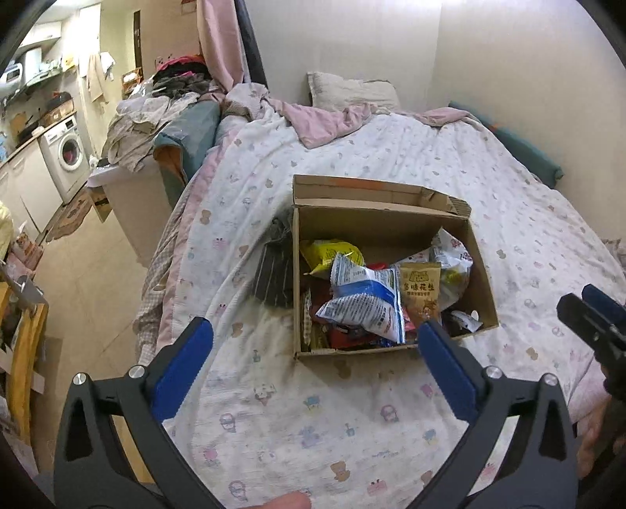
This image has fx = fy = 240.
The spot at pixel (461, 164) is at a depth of 77.0cm.
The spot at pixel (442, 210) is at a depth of 41.5cm.
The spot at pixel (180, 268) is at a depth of 34.2cm.
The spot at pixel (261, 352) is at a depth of 30.9cm.
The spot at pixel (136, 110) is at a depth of 52.4cm.
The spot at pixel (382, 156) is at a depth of 68.5cm.
